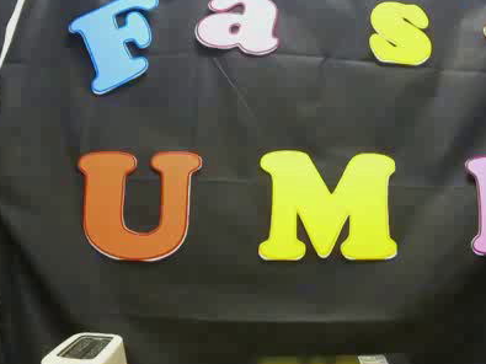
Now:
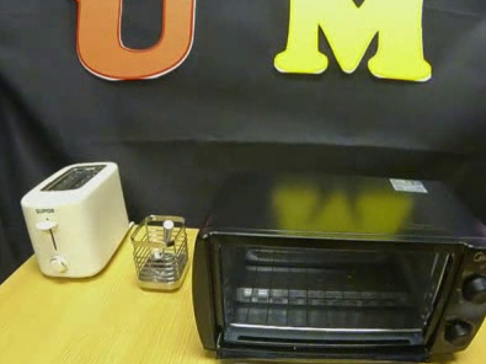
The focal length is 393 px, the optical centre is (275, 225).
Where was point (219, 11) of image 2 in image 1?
[210, 199]
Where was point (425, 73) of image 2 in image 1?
[391, 251]
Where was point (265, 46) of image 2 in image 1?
[250, 235]
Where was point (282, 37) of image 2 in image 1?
[265, 226]
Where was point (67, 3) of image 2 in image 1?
[75, 174]
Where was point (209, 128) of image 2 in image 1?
[202, 305]
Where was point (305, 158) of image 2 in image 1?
[287, 331]
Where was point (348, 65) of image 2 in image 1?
[323, 251]
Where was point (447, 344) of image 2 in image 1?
out of view
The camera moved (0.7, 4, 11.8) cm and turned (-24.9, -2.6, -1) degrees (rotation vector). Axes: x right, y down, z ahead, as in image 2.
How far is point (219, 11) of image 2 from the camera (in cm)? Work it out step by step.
Match in image 1: (210, 199)
Lens distortion: too large to triangulate
Depth by eye ≈ 68.6 cm
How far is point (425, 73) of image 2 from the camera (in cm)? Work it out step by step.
Match in image 1: (391, 251)
Lens distortion: too large to triangulate
Depth by eye ≈ 74.2 cm
